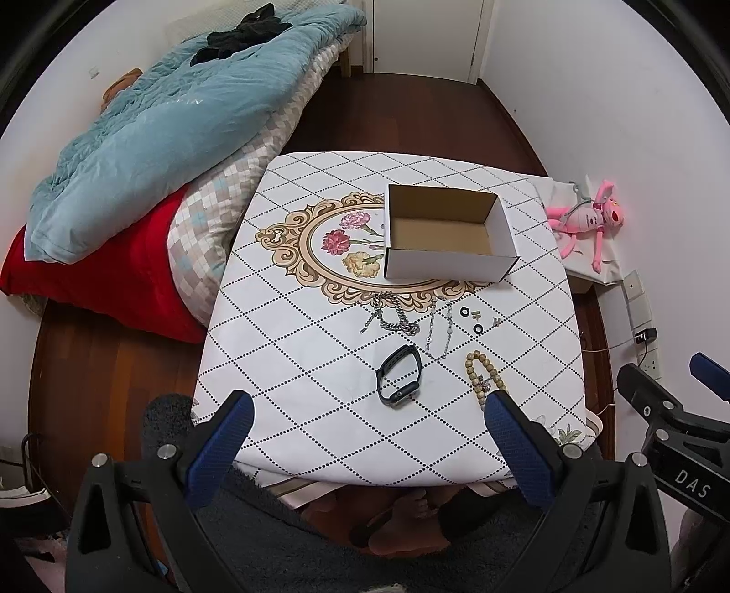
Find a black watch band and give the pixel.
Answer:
[399,381]

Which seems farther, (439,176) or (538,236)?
(439,176)

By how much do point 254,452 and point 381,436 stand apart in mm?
158

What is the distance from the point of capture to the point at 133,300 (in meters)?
0.476

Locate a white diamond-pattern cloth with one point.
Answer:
(297, 365)

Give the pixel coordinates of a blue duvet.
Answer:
(159, 119)

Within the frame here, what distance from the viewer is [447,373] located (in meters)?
0.335

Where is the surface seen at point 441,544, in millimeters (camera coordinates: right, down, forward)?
(142, 452, 383)

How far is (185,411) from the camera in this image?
12.25 inches

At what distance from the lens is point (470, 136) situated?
1253mm

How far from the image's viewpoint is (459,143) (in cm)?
121.6

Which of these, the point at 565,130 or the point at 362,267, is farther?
the point at 565,130

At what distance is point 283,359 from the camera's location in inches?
13.43

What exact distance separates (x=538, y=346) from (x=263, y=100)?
2.348 feet

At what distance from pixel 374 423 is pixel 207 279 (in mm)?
351

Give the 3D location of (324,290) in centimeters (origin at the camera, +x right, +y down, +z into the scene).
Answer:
(-5.9, -2.7, 38.0)

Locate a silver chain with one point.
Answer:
[394,319]

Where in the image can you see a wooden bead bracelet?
(481, 373)

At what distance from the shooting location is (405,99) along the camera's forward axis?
1423 millimetres

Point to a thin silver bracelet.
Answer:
(440, 330)

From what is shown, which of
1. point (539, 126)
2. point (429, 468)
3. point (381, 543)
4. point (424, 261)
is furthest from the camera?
point (539, 126)

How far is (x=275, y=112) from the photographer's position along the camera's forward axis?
1.898ft

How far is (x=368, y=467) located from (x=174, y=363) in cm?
78.7
